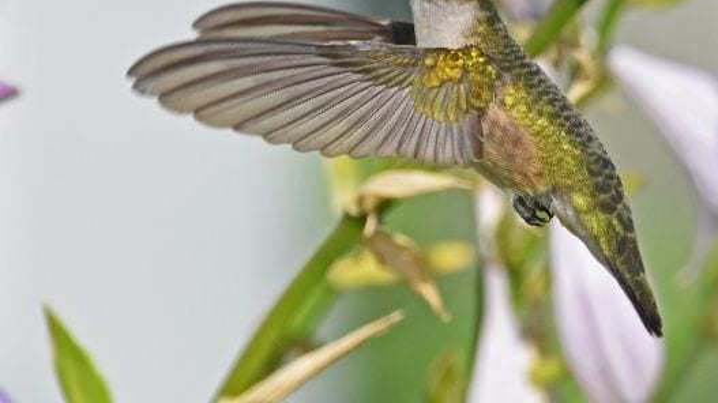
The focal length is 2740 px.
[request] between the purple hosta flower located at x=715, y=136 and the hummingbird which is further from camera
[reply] The purple hosta flower is further away.
